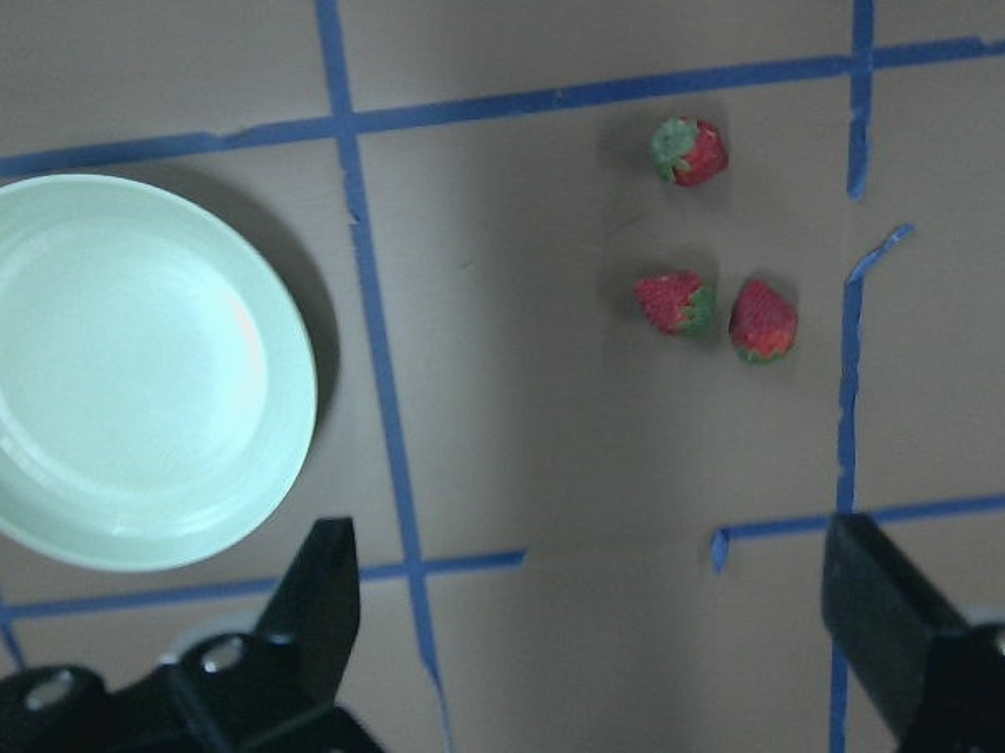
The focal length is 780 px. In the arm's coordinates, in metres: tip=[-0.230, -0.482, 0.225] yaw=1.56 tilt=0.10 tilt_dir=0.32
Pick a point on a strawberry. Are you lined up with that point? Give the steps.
Strawberry: pixel (691, 153)
Spot straight below the gripper: (550, 287)
Gap right in the picture ≈ 0.060 m
Gap up in the picture ≈ 0.065 m
Picture right, in the arm's axes = (cos(yaw), sin(yaw)) = (cos(1.56), sin(1.56)) = (0.011, 1.000)
Picture up, in the arm's axes = (-sin(yaw), cos(yaw)) = (-1.000, 0.011)
Move = gap right × picture right + gap up × picture up = 0.060 × (0.011, 1.000) + 0.065 × (-1.000, 0.011) = (-0.064, 0.061) m
Goal = tip + move = (-0.230, -0.482) + (-0.064, 0.061) = (-0.294, -0.421) m
Length of the move = √((-0.064)² + 0.061²) = 0.088 m
Lined up (within 0.02 m)? 0.088 ≥ 0.02, so no
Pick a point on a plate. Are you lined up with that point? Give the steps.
Plate: pixel (150, 371)
Spot straight below the gripper: (550, 287)
Gap right in the picture ≈ -0.199 m
Gap up in the picture ≈ -0.037 m
Picture right, in the arm's axes = (cos(yaw), sin(yaw)) = (cos(1.56), sin(1.56)) = (0.011, 1.000)
Picture up, in the arm's axes = (-sin(yaw), cos(yaw)) = (-1.000, 0.011)
Move = gap right × picture right + gap up × picture up = -0.199 × (0.011, 1.000) + (-0.037) × (-1.000, 0.011) = (0.035, -0.199) m
Goal = tip + move = (-0.230, -0.482) + (0.035, -0.199) = (-0.195, -0.681) m
Length of the move = √(0.035² + (-0.199)²) = 0.202 m
Lined up (within 0.02 m)? 0.202 ≥ 0.02, so no
